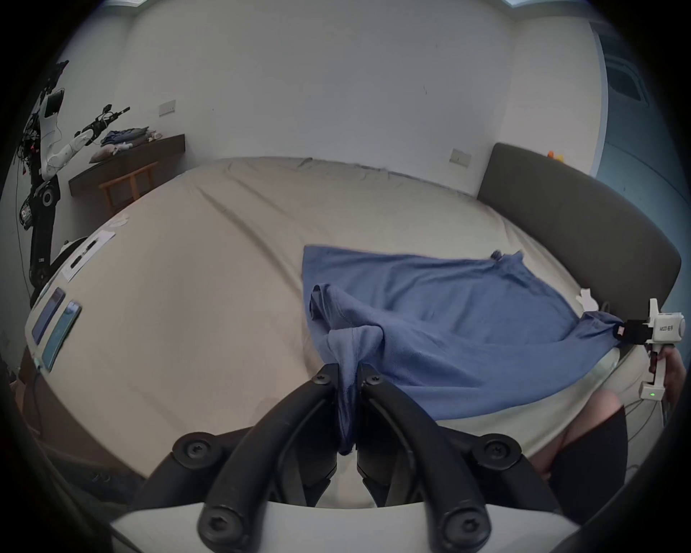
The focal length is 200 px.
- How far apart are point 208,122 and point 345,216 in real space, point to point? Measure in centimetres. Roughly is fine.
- About 134 cm.
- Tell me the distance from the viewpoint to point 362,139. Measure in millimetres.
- About 1127 mm.
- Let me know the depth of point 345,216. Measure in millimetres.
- About 543 mm.
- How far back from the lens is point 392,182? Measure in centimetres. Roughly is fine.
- About 101 cm.
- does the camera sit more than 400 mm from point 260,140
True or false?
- True.
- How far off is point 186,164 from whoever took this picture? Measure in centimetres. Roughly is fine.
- About 108 cm.
